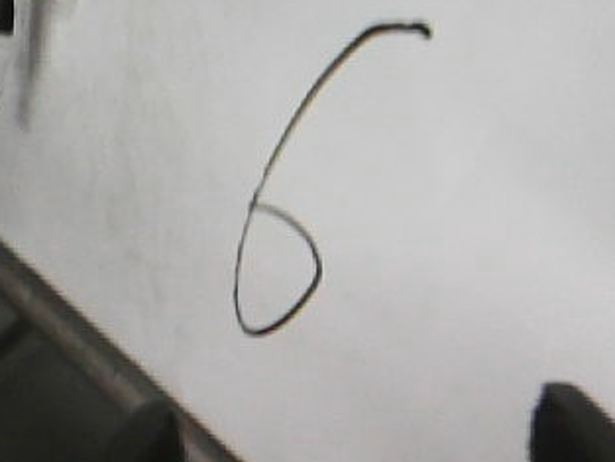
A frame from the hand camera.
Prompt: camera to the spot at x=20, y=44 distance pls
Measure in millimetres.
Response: 393

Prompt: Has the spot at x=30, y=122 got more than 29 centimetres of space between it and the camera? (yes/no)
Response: yes

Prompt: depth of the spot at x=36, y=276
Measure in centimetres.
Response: 40.4

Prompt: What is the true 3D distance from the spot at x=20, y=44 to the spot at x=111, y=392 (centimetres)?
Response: 14.4

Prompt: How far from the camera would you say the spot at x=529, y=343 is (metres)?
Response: 0.260

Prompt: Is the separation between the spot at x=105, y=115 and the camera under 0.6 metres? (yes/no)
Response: yes

